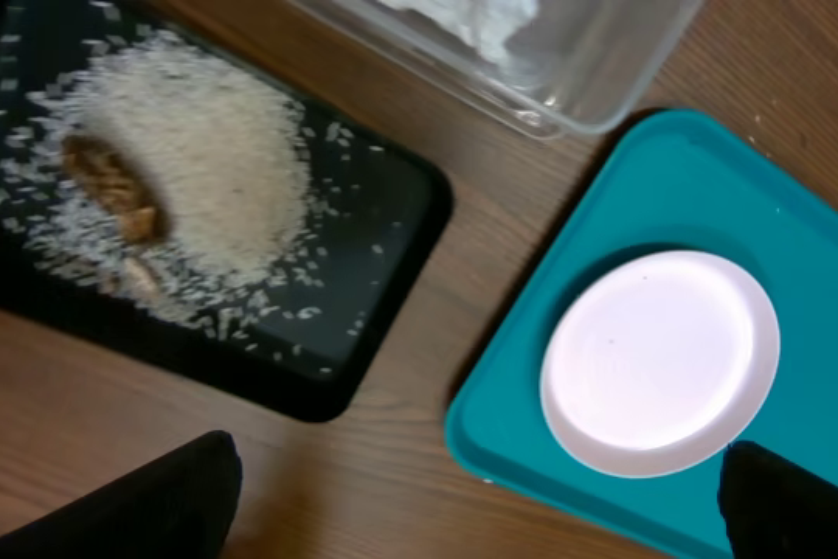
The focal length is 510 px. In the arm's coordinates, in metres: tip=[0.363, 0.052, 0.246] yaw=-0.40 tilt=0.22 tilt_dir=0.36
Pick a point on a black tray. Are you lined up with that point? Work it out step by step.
Black tray: pixel (393, 216)
Spot straight below the gripper: (421, 218)
Gap right in the picture ≈ -0.018 m
Gap up in the picture ≈ 0.002 m
Picture right, in the arm's axes = (cos(yaw), sin(yaw)) = (cos(-0.40), sin(-0.40)) = (0.921, -0.389)
Picture up, in the arm's axes = (-sin(yaw), cos(yaw)) = (0.389, 0.921)
Move = gap right × picture right + gap up × picture up = -0.018 × (0.921, -0.389) + 0.002 × (0.389, 0.921) = (-0.016, 0.009) m
Target = tip + move = (0.363, 0.052) + (-0.016, 0.009) = (0.347, 0.061) m
Length of the move = √((-0.016)² + 0.009²) = 0.018 m
Lined up (within 0.02 m)? 0.018 < 0.02, so yes
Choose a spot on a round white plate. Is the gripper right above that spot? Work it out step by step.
Round white plate: pixel (664, 342)
Spot straight below the gripper: (421, 218)
Gap right in the picture ≈ 0.177 m
Gap up in the picture ≈ -0.096 m
Picture right, in the arm's axes = (cos(yaw), sin(yaw)) = (cos(-0.40), sin(-0.40)) = (0.921, -0.389)
Picture up, in the arm's axes = (-sin(yaw), cos(yaw)) = (0.389, 0.921)
Move = gap right × picture right + gap up × picture up = 0.177 × (0.921, -0.389) + (-0.096) × (0.389, 0.921) = (0.126, -0.157) m
Target = tip + move = (0.363, 0.052) + (0.126, -0.157) = (0.489, -0.105) m
Length of the move = √(0.126² + (-0.157)²) = 0.201 m
Lined up (within 0.02 m)? 0.201 ≥ 0.02, so no
